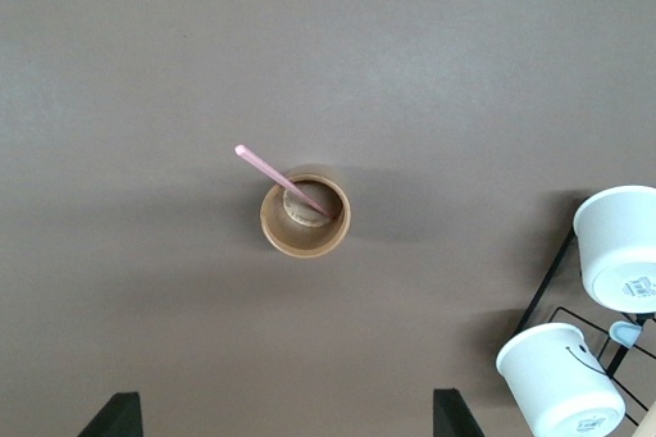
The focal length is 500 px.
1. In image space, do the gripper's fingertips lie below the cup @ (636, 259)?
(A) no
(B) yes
B
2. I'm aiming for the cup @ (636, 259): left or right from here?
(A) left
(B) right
B
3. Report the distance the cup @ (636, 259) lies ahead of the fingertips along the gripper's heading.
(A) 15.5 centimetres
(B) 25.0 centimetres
B
